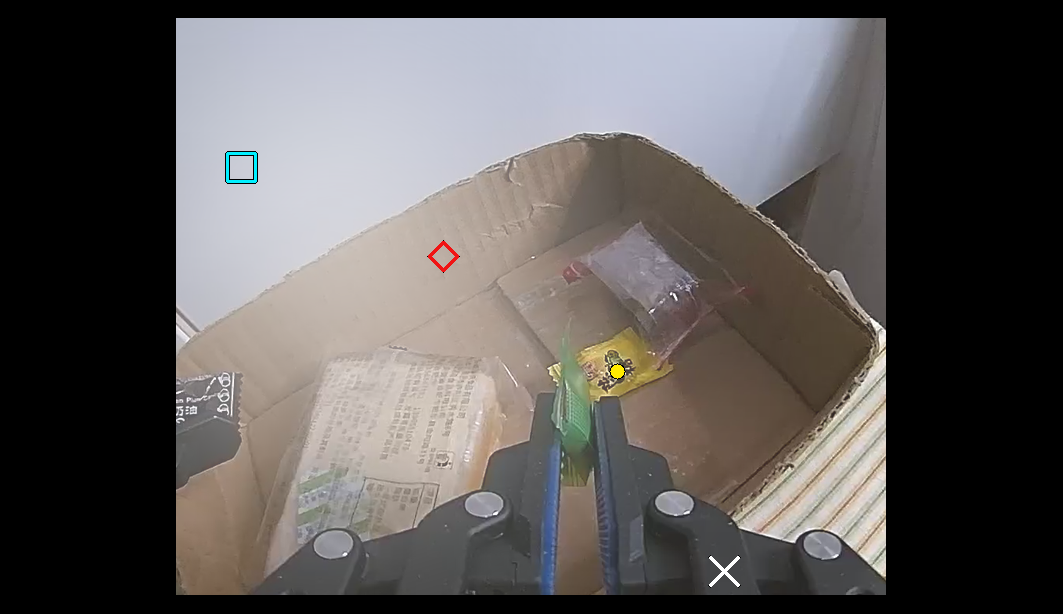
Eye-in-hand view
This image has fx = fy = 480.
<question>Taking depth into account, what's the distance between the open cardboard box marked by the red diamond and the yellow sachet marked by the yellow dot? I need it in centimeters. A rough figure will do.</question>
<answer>10 centimetres</answer>
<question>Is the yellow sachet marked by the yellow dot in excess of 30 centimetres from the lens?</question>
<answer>nope</answer>
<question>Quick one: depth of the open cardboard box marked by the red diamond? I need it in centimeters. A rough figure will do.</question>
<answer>23 centimetres</answer>
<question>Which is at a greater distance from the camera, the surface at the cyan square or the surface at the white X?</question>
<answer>the surface at the cyan square</answer>
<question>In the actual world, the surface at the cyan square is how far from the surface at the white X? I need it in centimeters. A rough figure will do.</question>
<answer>22 centimetres</answer>
